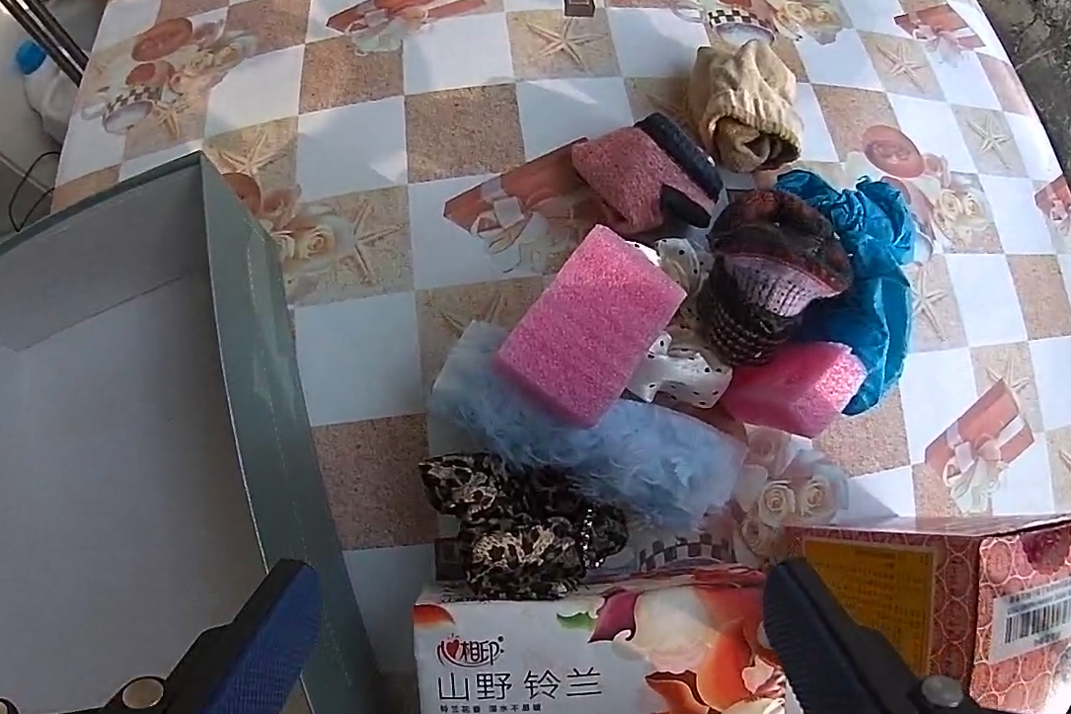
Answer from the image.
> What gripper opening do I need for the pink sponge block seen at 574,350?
0.045 m.
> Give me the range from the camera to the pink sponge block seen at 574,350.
0.226 m.
